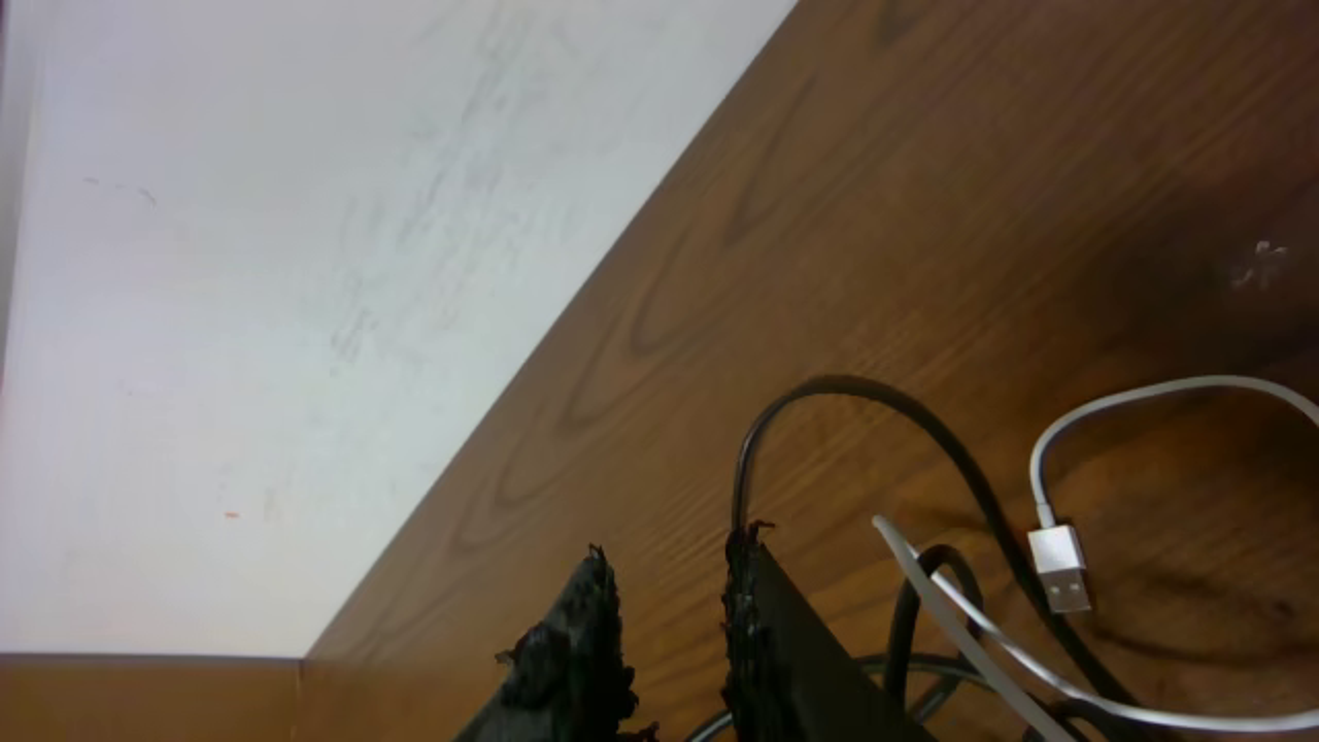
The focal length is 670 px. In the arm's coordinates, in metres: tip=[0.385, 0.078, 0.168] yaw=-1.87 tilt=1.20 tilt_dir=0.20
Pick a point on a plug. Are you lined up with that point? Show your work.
Plug: at (1056, 545)
Going straight down, the gripper lands at: (1142, 685)
Gap right in the picture ≈ -0.010 m
Gap up in the picture ≈ 0.042 m
Picture right, in the arm's axes = (cos(yaw), sin(yaw)) = (cos(-1.87), sin(-1.87)) = (-0.295, -0.956)
Picture up, in the arm's axes = (-sin(yaw), cos(yaw)) = (0.956, -0.295)
Move = gap right × picture right + gap up × picture up = -0.010 × (-0.295, -0.956) + 0.042 × (0.956, -0.295) = (0.043, -0.003) m
New position = tip + move = (0.385, 0.078) + (0.043, -0.003) = (0.428, 0.075) m
Distance to move = √(0.043² + (-0.003)²) = 0.043 m
Lined up (within 0.02 m)? 0.043 ≥ 0.02, so no
